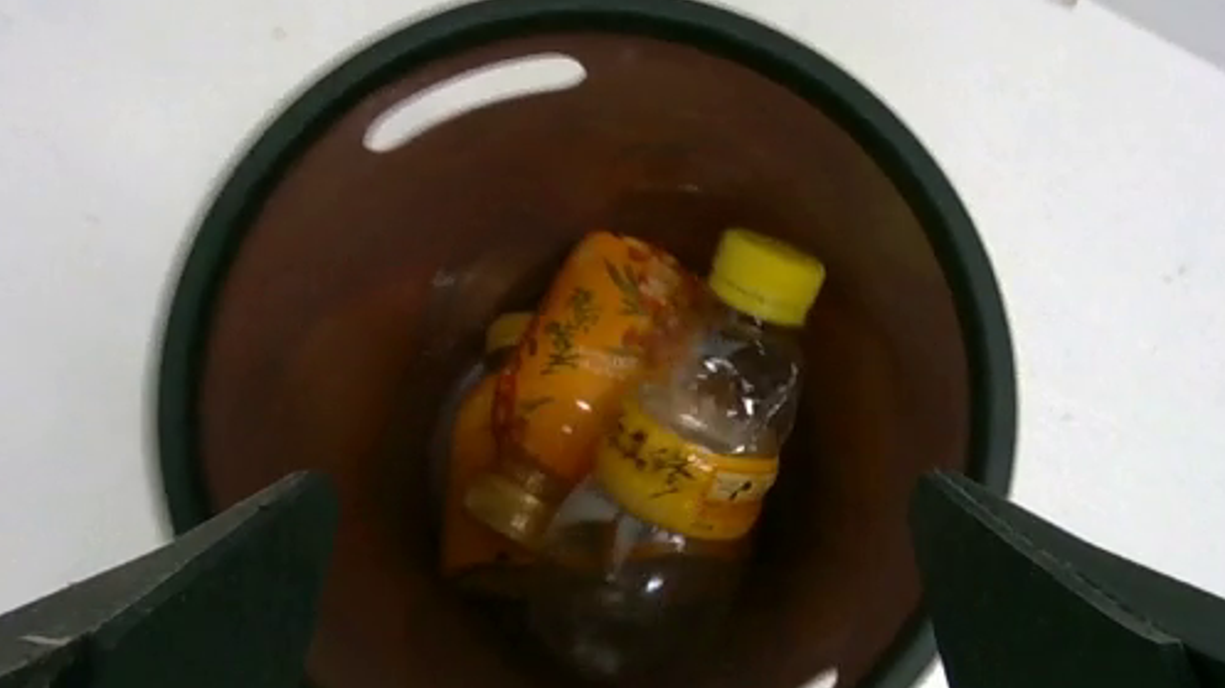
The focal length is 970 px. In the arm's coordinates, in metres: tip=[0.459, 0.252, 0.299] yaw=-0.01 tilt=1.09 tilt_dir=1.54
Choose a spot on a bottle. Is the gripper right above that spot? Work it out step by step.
Bottle: pixel (649, 543)
Spot straight below the gripper: (610, 540)
Error right in the picture: about 0.012 m
Error up in the picture: about -0.001 m
Picture right, in the arm's axes = (cos(yaw), sin(yaw)) = (cos(-0.01), sin(-0.01)) = (1.000, -0.010)
Picture up, in the arm's axes = (-sin(yaw), cos(yaw)) = (0.010, 1.000)
Move = error right * picture right + error up * picture up = 0.012 * (1.000, -0.010) + (-0.001) * (0.010, 1.000) = (0.012, -0.001) m
Target = tip + move = (0.459, 0.252) + (0.012, -0.001) = (0.471, 0.251) m
Distance to move = sqrt(0.012^2 + (-0.001)^2) = 0.012 m
Lined up (within 0.02 m)? 0.012 < 0.02, so yes
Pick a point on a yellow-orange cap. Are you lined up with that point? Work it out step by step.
Yellow-orange cap: pixel (770, 279)
Spot straight below the gripper: (610, 540)
Error right in the picture: about 0.049 m
Error up in the picture: about 0.076 m
Picture right, in the arm's axes = (cos(yaw), sin(yaw)) = (cos(-0.01), sin(-0.01)) = (1.000, -0.010)
Picture up, in the arm's axes = (-sin(yaw), cos(yaw)) = (0.010, 1.000)
Move = error right * picture right + error up * picture up = 0.049 * (1.000, -0.010) + 0.076 * (0.010, 1.000) = (0.050, 0.076) m
Target = tip + move = (0.459, 0.252) + (0.050, 0.076) = (0.509, 0.328) m
Distance to move = sqrt(0.050^2 + 0.076^2) = 0.091 m
Lined up (within 0.02 m)? 0.091 >= 0.02, so no
